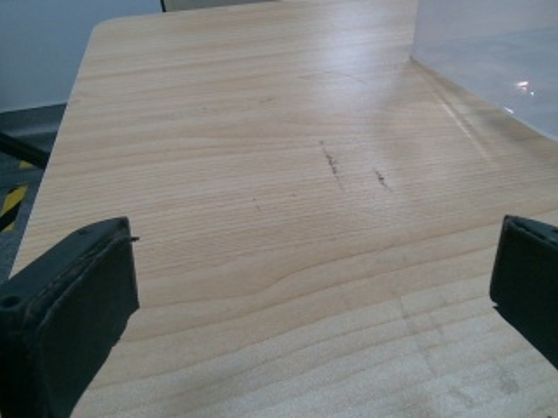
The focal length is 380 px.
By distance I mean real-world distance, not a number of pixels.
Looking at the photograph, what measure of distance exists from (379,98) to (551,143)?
13.3cm

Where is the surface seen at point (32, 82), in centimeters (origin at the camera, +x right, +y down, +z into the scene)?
(-91.3, -46.7, 137.3)

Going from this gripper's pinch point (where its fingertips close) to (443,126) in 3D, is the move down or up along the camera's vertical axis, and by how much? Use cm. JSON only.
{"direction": "up", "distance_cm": 7.3}

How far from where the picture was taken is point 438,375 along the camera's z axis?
0.17 metres

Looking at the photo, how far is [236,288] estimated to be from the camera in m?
0.20

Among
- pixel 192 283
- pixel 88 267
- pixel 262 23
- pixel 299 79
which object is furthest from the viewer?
pixel 262 23

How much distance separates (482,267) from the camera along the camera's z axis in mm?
206

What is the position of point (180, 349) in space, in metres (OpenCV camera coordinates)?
(-0.047, 0.066, 0.177)

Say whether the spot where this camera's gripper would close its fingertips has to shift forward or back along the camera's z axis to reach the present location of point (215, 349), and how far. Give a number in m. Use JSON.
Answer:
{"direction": "forward", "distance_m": 0.063}

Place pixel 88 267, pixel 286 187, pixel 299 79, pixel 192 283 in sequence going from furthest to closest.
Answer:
pixel 299 79
pixel 286 187
pixel 192 283
pixel 88 267

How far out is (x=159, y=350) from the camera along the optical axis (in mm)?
177

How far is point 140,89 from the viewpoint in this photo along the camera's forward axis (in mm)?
352

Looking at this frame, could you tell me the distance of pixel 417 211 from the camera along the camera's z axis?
236mm

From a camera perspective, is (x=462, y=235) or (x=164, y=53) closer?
(x=462, y=235)

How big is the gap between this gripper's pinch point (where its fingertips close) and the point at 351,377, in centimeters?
8.9

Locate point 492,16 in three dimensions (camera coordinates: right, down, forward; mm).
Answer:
(166, -150, 294)

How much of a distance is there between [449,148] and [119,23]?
1.411ft

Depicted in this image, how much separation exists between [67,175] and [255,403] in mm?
209

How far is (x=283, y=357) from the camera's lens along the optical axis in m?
0.17

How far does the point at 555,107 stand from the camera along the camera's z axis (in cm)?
27.2

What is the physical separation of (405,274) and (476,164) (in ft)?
0.38

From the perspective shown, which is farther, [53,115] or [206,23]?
[53,115]

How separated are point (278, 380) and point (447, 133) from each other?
225mm

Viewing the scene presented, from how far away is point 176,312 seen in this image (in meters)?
0.19

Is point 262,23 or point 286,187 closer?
point 286,187

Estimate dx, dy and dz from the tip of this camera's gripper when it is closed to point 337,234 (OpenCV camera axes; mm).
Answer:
(27, 7, 112)

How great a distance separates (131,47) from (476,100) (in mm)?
360
